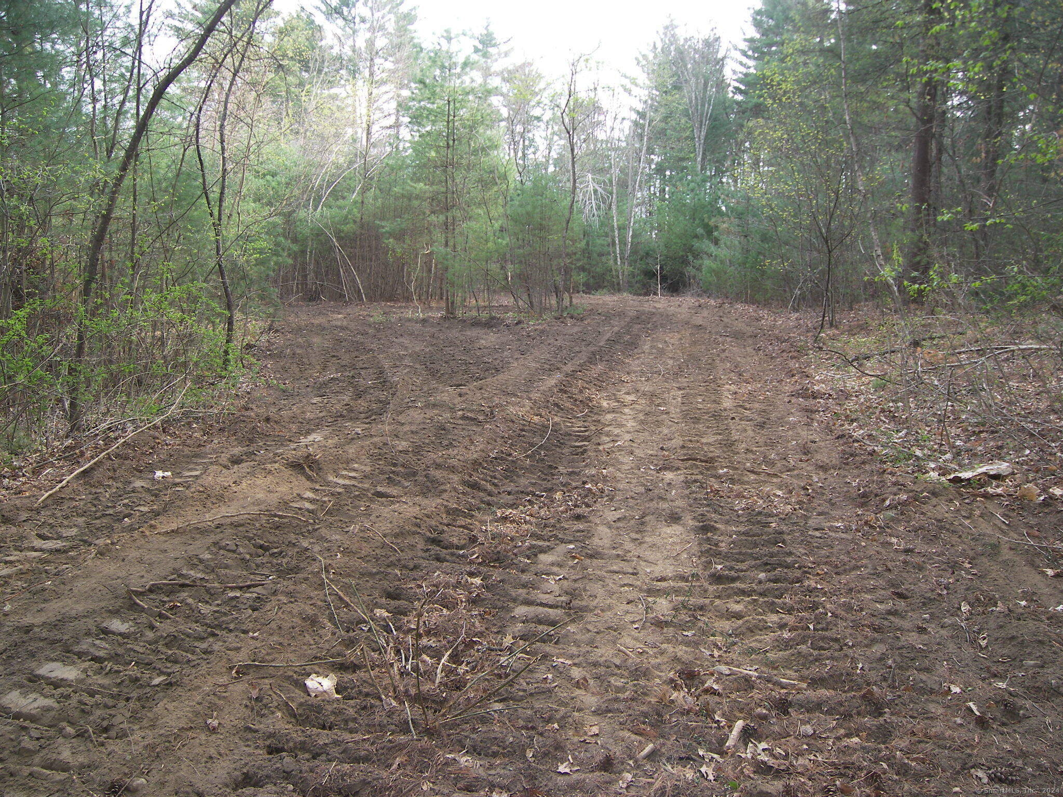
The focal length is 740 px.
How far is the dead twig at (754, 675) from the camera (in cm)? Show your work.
Edges: (713, 668), (805, 686)
Real size ≈ 37.7 cm
Size in the image = sqrt((805 - 713)^2 + (686 - 668)^2) = 94 px
Depth = focal length * real size / size in the image = 740 * 37.7 / 94 = 296.8 cm
